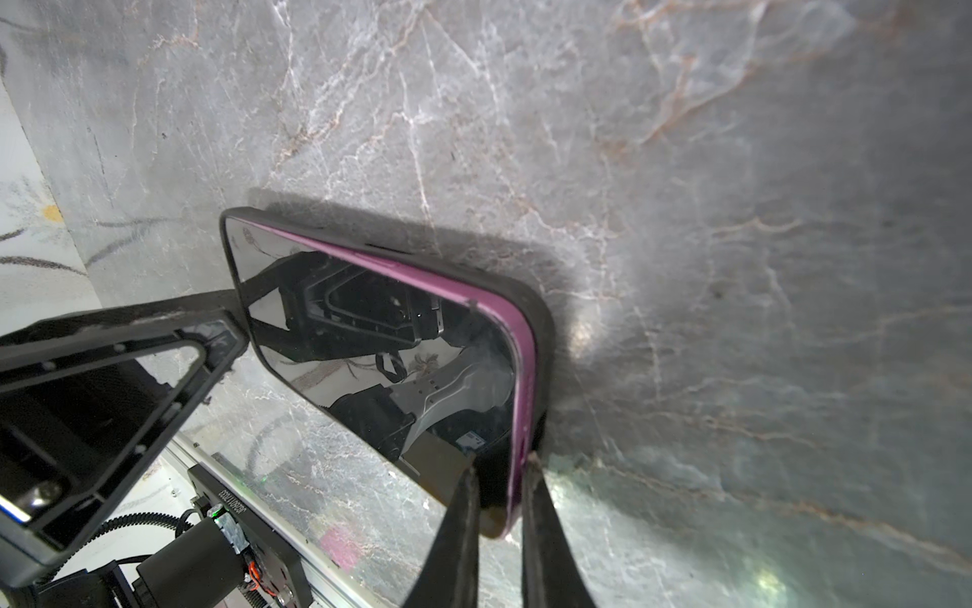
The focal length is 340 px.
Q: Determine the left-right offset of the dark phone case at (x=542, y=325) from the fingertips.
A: right by 1.2 centimeters
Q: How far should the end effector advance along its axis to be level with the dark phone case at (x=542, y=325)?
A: 1.2 centimeters
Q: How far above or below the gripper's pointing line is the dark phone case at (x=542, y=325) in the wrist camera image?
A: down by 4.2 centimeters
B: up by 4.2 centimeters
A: B: up by 4.2 centimeters
